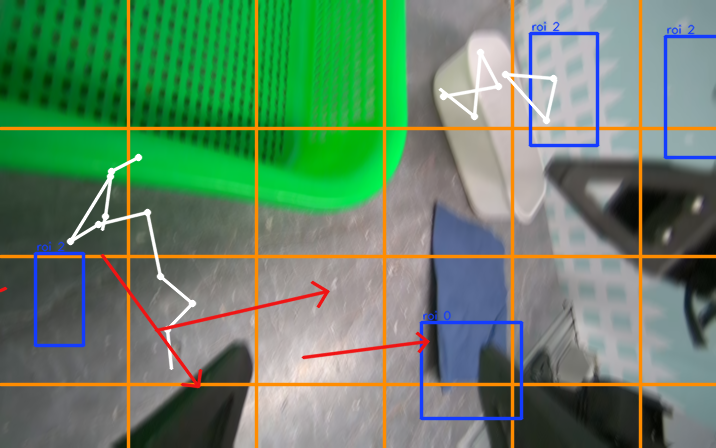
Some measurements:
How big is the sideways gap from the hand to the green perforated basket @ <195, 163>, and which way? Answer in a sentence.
My estimate is 6.0 centimetres left.
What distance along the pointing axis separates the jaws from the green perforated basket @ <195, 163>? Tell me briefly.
2.8 centimetres ahead.
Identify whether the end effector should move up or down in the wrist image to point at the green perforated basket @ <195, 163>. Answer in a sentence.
Move up in the image.
